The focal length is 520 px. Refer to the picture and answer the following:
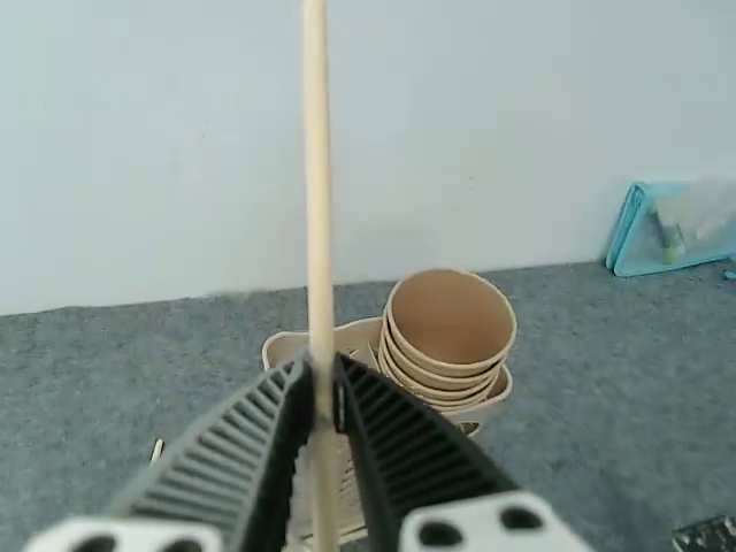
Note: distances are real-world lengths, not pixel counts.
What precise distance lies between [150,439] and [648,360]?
464 mm

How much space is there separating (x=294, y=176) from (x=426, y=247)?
0.179 metres

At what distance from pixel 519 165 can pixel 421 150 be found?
112 mm

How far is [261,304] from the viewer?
545 mm

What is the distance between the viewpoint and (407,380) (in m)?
0.296

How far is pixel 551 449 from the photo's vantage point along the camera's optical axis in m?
0.442

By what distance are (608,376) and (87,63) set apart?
20.11 inches

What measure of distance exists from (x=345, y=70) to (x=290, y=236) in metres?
0.184

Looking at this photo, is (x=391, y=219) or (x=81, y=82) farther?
(x=391, y=219)

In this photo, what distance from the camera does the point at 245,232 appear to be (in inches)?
20.68

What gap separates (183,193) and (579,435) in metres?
0.409

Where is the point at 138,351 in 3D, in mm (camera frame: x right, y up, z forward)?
(-199, -70, 477)

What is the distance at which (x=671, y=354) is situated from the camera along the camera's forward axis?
0.529m

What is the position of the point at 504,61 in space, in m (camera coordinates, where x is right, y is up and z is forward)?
(0.124, 0.180, 0.446)

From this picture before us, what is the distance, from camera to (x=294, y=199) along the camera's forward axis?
511 millimetres

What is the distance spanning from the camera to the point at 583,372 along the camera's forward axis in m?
0.493

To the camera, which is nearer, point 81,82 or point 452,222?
point 81,82

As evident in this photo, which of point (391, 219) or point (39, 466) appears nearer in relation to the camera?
point (39, 466)

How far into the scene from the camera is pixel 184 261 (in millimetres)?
534

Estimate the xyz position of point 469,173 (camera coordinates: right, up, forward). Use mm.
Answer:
(112, 101, 529)

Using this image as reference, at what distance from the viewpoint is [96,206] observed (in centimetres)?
46.6
